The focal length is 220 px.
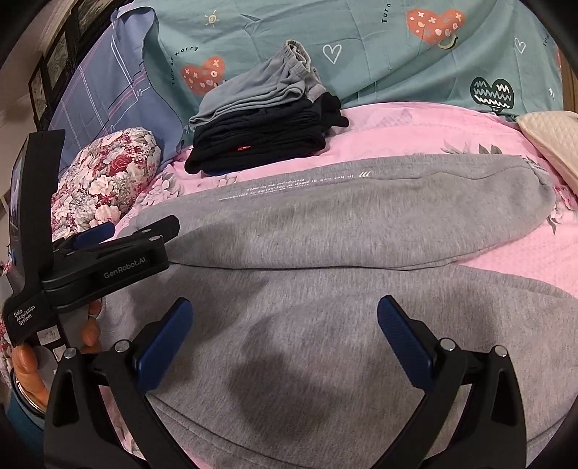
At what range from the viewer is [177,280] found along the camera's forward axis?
216 millimetres

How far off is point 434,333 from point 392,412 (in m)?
0.06

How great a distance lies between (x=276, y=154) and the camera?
337 mm

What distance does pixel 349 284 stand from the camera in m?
0.16

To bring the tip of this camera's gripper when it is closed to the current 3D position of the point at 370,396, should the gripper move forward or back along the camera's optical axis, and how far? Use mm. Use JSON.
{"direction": "back", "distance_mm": 33}

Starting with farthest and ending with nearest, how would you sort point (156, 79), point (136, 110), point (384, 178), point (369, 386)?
point (136, 110) → point (156, 79) → point (384, 178) → point (369, 386)

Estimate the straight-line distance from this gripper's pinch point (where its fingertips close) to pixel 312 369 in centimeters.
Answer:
5.1

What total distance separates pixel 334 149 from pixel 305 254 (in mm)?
221

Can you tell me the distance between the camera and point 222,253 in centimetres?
20.1

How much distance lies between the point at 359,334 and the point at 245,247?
119 millimetres

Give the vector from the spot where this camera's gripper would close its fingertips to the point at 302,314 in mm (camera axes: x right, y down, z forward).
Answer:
(11, 21, 25)

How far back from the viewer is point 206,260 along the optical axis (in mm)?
209

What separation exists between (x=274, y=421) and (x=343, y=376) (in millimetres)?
51

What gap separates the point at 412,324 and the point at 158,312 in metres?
0.22

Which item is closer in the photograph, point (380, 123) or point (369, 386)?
point (369, 386)

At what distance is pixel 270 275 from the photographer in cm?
19.1

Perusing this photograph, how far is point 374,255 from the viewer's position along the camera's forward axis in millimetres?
157

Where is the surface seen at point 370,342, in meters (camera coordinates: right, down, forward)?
(0.054, 0.068, 0.123)

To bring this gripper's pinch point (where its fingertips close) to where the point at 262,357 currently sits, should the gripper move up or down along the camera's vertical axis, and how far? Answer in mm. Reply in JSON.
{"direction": "down", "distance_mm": 47}

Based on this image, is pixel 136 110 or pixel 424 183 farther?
pixel 136 110

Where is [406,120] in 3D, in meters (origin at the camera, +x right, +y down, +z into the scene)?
(0.219, -0.208, 0.323)

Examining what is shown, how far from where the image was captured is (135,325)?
7.41 inches

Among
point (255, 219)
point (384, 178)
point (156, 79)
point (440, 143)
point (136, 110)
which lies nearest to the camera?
point (255, 219)

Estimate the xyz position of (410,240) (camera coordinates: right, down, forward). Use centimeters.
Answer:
(9.5, 0.4, 15.2)

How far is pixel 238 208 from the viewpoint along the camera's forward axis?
259 mm

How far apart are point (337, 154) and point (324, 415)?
0.32 m

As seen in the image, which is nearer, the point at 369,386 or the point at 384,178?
the point at 369,386
